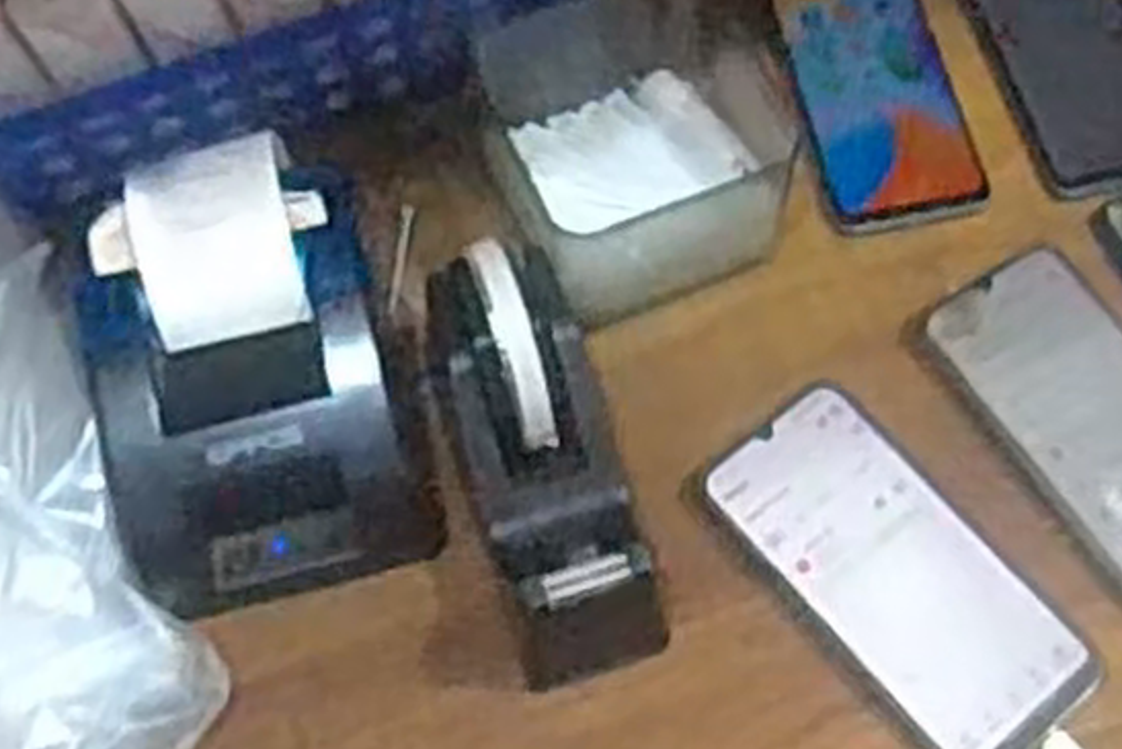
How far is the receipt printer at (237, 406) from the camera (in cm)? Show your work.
Opposite edges: (191, 151), (305, 590)
True span ≈ 17.9 cm
Span in pixels = √((305 − 191)² + (590 − 151)²) = 454 px
Focal length ≈ 1630 px
Distance = focal length × true span ÷ span in pixels = 1630 × 17.9 ÷ 454 = 64.3 cm
